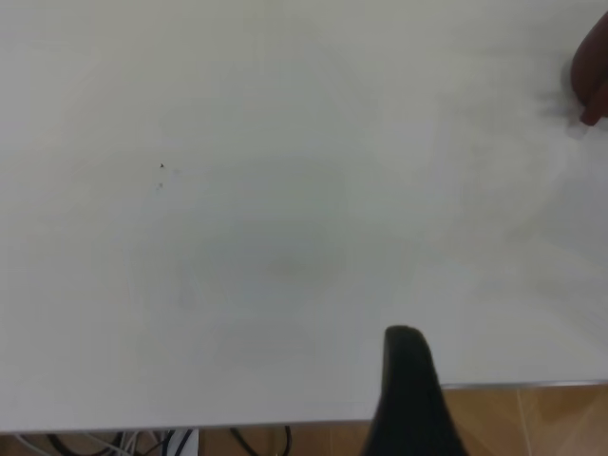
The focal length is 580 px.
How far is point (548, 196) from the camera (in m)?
0.529
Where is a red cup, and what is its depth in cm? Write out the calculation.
Position in the image: (594, 71)
Opposite edges: (588, 33), (588, 124)
Span in pixels = 124 - 33 = 91 px
Physical span ≈ 8.1 cm
Depth = focal length · physical span / span in pixels = 580 · 8.1 / 91 = 51.6 cm
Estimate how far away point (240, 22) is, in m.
0.603
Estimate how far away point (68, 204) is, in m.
0.528
